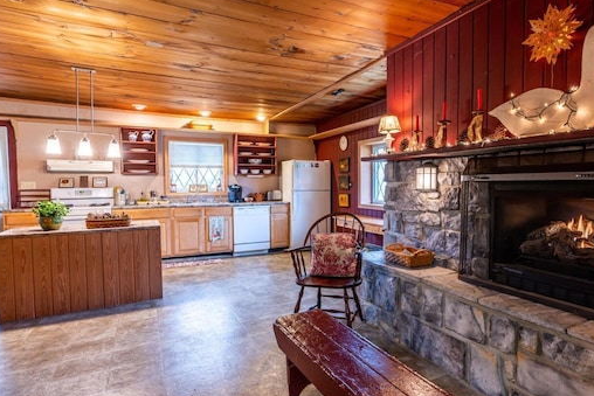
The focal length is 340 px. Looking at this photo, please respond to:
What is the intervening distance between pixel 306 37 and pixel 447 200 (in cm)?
174

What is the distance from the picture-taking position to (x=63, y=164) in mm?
5383

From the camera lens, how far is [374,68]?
3.50 meters

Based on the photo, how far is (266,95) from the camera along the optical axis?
469 centimetres

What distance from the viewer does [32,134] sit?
17.5 ft

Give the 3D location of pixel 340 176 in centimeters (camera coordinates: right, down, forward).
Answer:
(80, -38, 600)

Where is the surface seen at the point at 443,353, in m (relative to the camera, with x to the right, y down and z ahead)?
(0.96, 1.01, 2.18)

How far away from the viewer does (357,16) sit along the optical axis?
244cm

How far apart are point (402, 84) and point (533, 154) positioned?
4.40 feet

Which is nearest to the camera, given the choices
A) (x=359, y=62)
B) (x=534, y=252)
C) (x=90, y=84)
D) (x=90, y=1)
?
(x=534, y=252)

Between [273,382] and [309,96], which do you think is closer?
[273,382]

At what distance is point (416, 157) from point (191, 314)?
2.50m

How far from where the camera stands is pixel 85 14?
253cm

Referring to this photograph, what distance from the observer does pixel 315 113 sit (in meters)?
5.93

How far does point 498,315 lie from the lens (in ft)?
5.95

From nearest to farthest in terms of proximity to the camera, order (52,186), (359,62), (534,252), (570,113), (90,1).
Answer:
(570,113) → (534,252) → (90,1) → (359,62) → (52,186)

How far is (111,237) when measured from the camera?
11.6 ft

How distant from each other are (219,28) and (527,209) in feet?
8.41

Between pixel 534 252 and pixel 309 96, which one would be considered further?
pixel 309 96

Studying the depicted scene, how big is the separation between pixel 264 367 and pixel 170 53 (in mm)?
2807

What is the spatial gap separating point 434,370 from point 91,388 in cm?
213

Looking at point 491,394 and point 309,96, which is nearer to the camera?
point 491,394

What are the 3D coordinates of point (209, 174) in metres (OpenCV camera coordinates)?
(-1.57, -0.44, 6.41)
